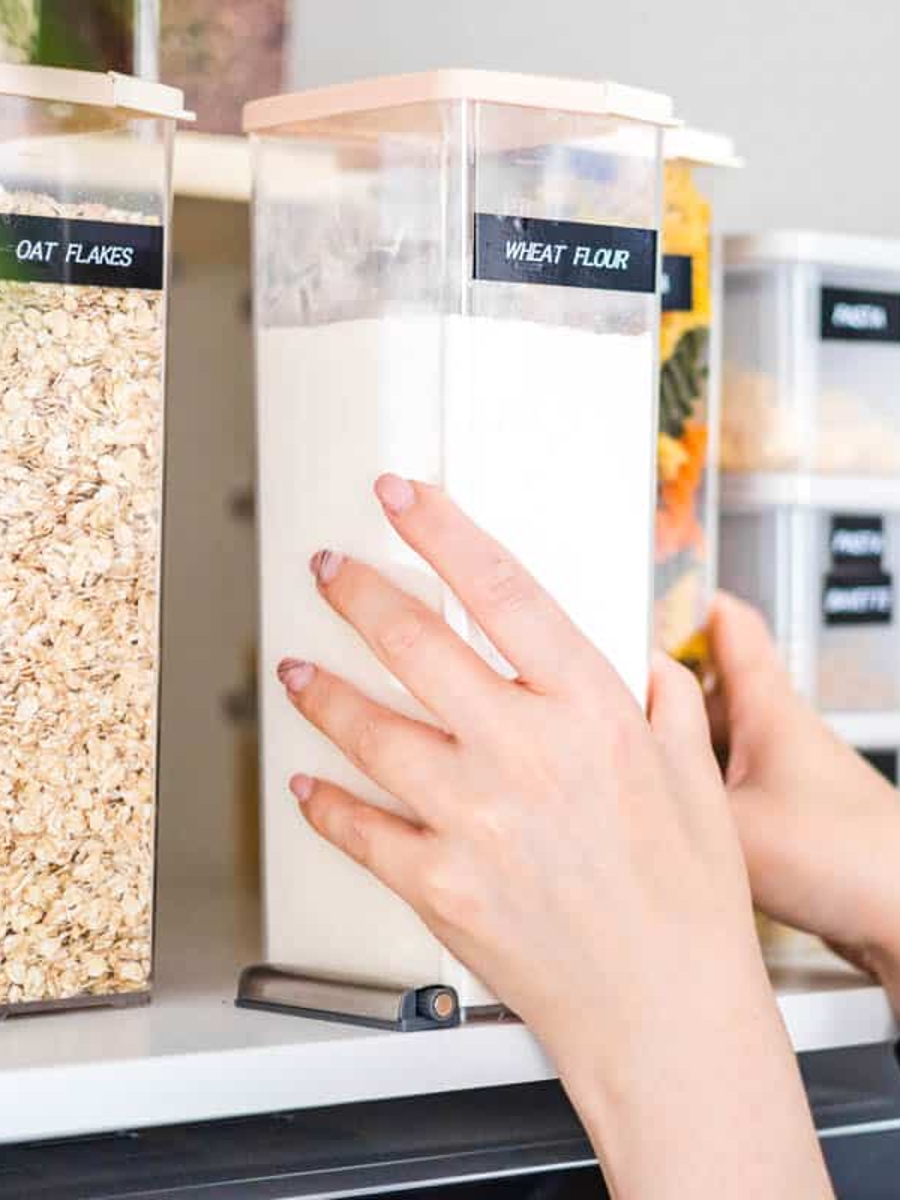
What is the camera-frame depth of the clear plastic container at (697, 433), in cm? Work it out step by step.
Edges: (703, 130), (673, 658)
Physical size across the view ≈ 17.8 cm
Apparent size = √((703 − 673)² + (658 − 130)²) = 529 px
Focal length ≈ 4370 px
Depth = focal length × physical size / apparent size = 4370 × 17.8 / 529 = 147.0 cm
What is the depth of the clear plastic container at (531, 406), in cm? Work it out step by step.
Edges: (467, 70), (467, 1017)
Physical size across the view ≈ 28.4 cm
Apparent size = 1017 − 70 = 947 px
Depth = focal length × physical size / apparent size = 4370 × 28.4 / 947 = 131.1 cm
